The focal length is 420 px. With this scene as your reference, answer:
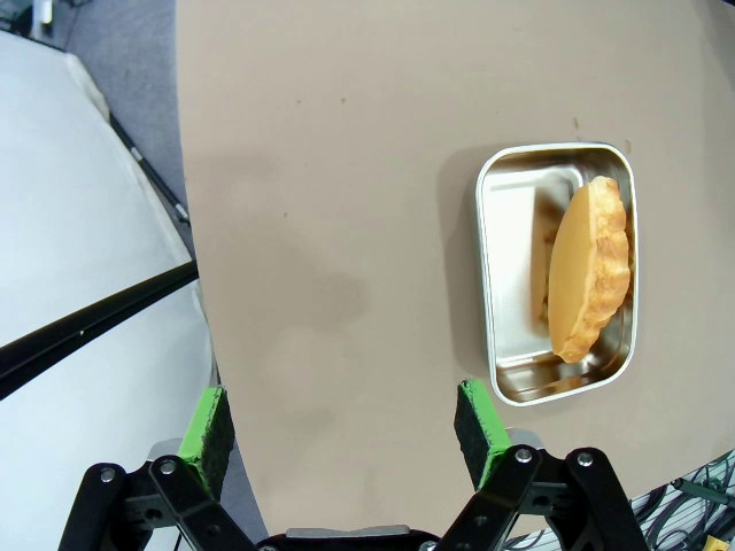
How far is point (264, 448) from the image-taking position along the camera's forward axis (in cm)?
35.3

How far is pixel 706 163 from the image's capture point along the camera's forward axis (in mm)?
297

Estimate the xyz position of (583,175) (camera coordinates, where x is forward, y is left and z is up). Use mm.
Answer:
(300, -185, 90)

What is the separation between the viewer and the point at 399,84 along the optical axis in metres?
0.288

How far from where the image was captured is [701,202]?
30.6 centimetres

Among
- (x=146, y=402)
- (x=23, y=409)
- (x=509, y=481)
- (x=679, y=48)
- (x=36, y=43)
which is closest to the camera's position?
(x=509, y=481)

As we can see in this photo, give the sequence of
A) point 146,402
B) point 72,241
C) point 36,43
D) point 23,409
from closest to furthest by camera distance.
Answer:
point 23,409
point 72,241
point 146,402
point 36,43

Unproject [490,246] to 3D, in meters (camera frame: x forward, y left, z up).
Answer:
(0.313, -0.103, 0.030)

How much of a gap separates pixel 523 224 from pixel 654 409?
264mm

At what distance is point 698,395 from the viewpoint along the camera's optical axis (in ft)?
1.161

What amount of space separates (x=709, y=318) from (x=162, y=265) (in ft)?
3.680

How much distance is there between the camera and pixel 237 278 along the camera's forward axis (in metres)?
0.319

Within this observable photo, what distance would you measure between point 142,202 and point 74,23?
802mm

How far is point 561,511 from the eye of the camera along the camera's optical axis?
0.301 ft

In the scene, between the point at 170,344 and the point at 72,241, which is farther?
the point at 170,344

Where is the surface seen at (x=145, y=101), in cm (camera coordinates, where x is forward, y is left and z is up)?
(111.0, 67.2, 57.6)

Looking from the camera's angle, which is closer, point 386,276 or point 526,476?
point 526,476

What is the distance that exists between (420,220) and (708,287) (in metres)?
0.321

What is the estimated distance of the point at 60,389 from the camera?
588mm

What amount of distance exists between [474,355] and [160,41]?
4.351 feet

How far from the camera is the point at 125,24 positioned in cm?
104.4

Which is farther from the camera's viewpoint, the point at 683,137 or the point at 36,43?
the point at 36,43

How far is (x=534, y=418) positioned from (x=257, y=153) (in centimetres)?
33.2
